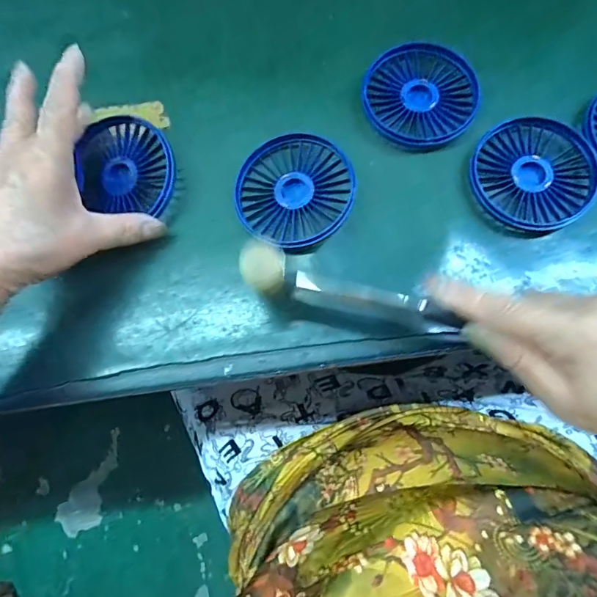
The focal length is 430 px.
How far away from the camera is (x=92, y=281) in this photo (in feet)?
1.10

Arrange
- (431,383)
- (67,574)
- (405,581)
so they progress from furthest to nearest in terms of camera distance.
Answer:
1. (67,574)
2. (431,383)
3. (405,581)

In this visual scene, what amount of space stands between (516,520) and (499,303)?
119mm

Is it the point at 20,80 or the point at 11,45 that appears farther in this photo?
the point at 11,45

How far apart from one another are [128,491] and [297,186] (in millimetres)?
897

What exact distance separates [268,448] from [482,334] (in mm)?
287

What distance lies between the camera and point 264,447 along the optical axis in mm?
454

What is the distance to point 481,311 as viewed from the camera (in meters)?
0.24

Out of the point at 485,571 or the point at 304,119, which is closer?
the point at 485,571

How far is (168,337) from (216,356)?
0.04 meters

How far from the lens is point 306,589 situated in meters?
0.21

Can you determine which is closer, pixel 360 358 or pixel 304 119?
pixel 360 358

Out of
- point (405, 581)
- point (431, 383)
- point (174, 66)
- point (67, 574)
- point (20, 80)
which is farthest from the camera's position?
point (67, 574)

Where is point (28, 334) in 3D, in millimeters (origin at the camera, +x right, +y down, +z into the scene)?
(-199, 26, 318)

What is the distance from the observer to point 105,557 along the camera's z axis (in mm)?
911

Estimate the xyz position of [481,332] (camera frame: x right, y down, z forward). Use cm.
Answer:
(10.2, 1.9, 24.0)

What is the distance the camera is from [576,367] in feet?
0.70

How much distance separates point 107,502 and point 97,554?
0.10 meters

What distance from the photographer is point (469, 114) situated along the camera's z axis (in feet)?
1.06

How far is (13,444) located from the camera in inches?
37.31

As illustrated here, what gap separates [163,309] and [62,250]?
0.255 feet

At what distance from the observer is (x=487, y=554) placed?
225 millimetres

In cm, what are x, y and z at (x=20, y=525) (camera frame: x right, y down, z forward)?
(-59.2, 48.4, 92.0)
